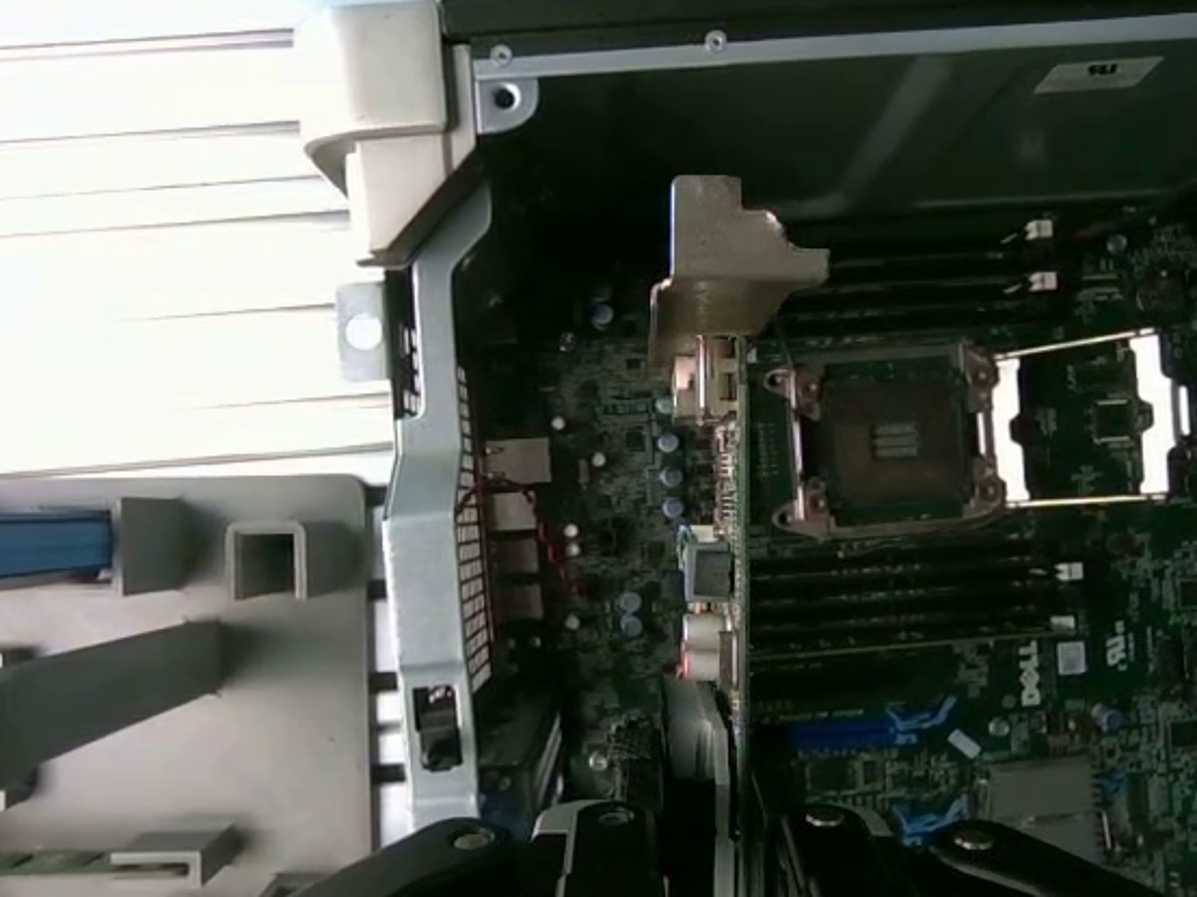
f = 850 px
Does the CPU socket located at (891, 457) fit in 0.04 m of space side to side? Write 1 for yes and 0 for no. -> 0
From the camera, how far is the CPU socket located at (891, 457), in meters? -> 0.345
